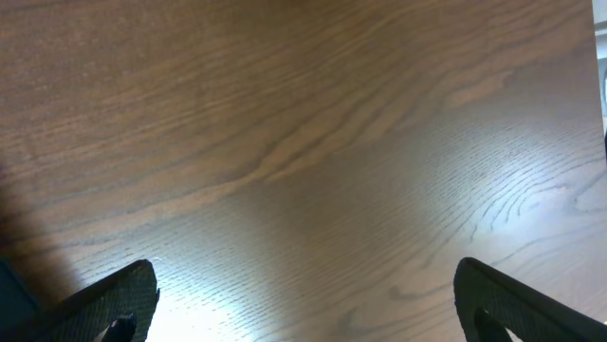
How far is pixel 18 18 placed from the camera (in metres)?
0.234

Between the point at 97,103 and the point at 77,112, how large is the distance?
0.056 feet

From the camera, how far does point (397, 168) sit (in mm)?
353

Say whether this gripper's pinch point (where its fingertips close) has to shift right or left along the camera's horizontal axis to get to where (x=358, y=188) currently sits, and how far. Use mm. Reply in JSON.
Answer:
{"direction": "right", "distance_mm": 65}

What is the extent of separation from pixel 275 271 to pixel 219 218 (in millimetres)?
83

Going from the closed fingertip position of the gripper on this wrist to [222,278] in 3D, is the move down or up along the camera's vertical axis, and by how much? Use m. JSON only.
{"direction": "down", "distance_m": 0.075}

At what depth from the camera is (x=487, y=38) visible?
368 millimetres

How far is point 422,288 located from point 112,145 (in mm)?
381

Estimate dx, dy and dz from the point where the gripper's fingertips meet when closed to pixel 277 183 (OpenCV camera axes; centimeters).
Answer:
(-2.3, -2.0, 21.7)

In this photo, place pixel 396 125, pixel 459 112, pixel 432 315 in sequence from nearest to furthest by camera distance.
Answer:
pixel 396 125
pixel 459 112
pixel 432 315

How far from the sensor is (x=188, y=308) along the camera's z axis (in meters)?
0.301

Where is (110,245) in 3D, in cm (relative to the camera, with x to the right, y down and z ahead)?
(-17.0, 6.8, 27.3)

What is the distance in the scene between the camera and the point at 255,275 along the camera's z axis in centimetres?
31.8

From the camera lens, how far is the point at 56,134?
9.85 inches

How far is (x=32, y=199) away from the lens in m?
0.251

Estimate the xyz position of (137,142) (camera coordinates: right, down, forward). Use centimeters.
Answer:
(-14.3, -2.3, 26.9)

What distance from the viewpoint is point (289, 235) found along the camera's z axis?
0.323m

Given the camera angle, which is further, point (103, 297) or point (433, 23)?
point (433, 23)

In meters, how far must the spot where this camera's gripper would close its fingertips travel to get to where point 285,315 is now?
0.270

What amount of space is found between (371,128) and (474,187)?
17.0 centimetres

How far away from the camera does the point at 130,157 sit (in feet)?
0.883

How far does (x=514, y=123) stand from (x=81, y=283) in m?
0.517

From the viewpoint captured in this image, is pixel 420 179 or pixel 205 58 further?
pixel 420 179

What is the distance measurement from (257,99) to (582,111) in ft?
1.527

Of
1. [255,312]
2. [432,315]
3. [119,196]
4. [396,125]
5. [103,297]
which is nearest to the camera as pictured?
[103,297]

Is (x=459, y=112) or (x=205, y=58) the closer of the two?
(x=205, y=58)

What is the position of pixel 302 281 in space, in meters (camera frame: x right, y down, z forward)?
(0.001, 0.122, 0.335)
